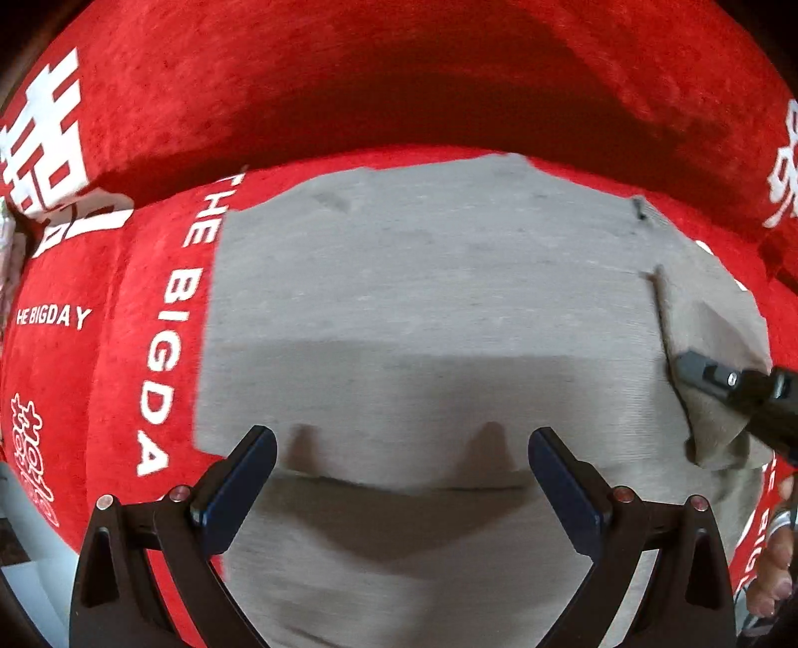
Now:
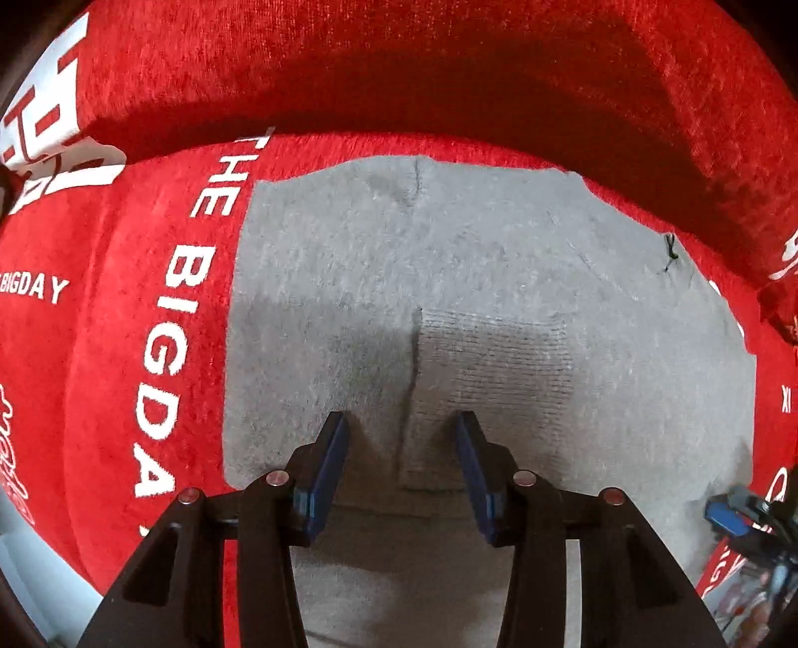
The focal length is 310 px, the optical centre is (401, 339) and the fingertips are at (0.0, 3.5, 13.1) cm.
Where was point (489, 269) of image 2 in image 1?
[416, 253]
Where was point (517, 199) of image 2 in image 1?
[450, 188]
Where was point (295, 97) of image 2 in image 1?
[252, 137]
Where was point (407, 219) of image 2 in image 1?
[344, 224]
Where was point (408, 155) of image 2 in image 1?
[351, 168]
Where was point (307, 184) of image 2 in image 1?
[266, 208]
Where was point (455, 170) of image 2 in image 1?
[391, 174]
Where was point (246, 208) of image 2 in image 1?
[221, 234]
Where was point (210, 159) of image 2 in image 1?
[198, 199]
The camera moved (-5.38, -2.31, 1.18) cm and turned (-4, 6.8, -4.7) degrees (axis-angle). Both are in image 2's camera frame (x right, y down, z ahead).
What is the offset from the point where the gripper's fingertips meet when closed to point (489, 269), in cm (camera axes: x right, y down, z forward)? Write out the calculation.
In image 1: (416, 253)
Lens distortion: small
Without the rotation = (416, 253) rotated by (4, -6.8, 4.7) degrees = (387, 229)
Parallax in x = 387 - 489 = -102 px
Pixels from centre = 387 - 401 = -14 px
Depth = (focal length × move right - pixels from centre × move ahead) / parallax = (310 × (-5.38) - (-14) × 1.18) / (-102) = (-1667.8 - (-16.52)) / (-102) = -1651.28 / (-102) = 16.2 cm
Right of the camera ≈ 4.8 cm
Down from the camera ≈ -3.8 cm
From the fingertips = (right, down, depth) - fingertips = (4.8, -3.8, 16.2) - (0.0, 3.5, 13.1) = (4.8, -7.3, 3.1) cm
Would the fingertips close on that exact spot? no
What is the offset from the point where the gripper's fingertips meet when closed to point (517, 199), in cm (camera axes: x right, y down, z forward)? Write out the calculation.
In image 1: (450, 188)
Lens distortion: too large to triangulate
Depth ≈ 17.2 cm
Right of the camera ≈ 7.3 cm
Down from the camera ≈ -8.9 cm
From the fingertips = (right, down, depth) - fingertips = (7.3, -8.9, 17.2) - (0.0, 3.5, 13.1) = (7.3, -12.4, 4.1) cm
Would the fingertips close on that exact spot? no
